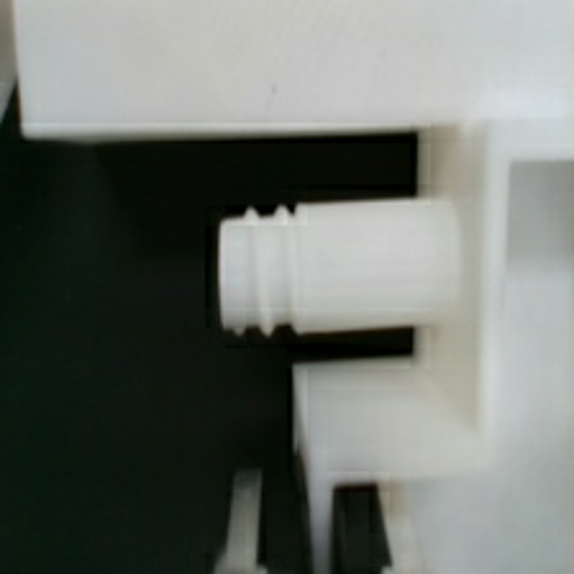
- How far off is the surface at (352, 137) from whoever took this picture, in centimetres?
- I'd say 10.2 centimetres.
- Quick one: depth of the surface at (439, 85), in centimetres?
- It's about 7.5 centimetres away.
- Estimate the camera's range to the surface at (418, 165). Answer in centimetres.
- The depth is 10.4 centimetres.
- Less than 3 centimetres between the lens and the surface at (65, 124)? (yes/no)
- no
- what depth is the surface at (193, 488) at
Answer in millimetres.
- 110 millimetres from the camera.
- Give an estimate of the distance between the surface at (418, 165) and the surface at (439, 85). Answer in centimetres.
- 3.0 centimetres or so.
